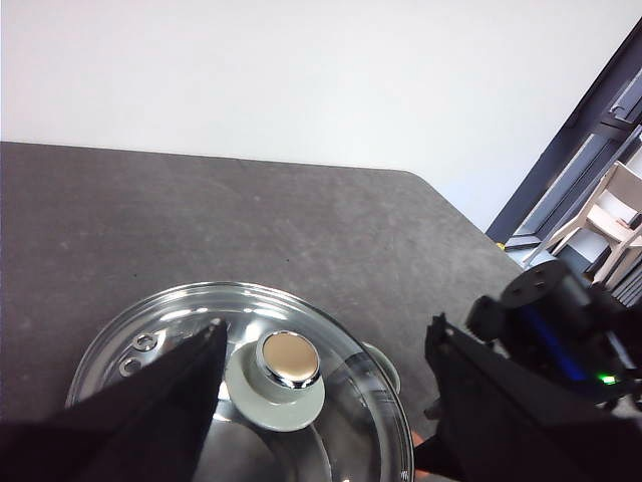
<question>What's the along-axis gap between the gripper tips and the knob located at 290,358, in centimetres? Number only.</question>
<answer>13.3</answer>
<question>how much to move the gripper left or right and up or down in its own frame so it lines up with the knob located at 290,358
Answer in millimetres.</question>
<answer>24 to the left, then 101 down</answer>
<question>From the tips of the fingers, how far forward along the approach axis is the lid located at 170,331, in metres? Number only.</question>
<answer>0.204</answer>
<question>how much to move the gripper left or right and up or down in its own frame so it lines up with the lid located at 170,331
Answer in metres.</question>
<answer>0.127 to the left, then 0.125 down</answer>
